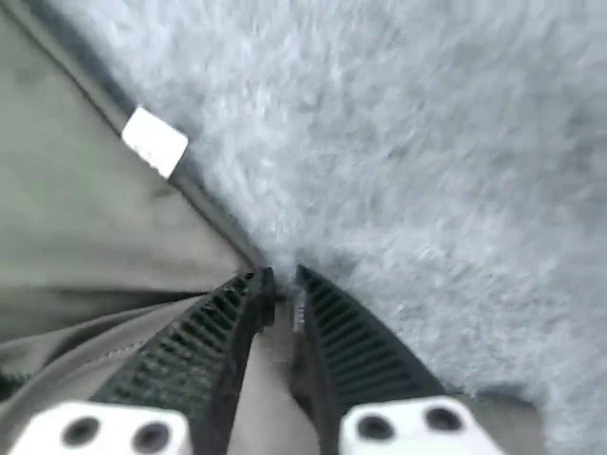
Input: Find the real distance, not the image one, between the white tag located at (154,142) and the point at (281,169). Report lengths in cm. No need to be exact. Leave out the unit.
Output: 4
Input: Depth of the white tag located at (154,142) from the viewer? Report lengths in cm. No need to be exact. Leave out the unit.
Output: 12
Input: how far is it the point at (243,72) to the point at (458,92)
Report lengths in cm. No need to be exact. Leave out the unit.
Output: 6
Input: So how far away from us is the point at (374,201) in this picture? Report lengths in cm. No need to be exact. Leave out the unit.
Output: 13
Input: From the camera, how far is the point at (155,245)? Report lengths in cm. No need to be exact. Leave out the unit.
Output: 13
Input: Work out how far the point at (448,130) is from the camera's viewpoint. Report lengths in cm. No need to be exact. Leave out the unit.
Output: 12
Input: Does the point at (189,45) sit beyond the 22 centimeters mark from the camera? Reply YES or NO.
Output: NO
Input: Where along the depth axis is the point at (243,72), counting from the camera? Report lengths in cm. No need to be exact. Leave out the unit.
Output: 11
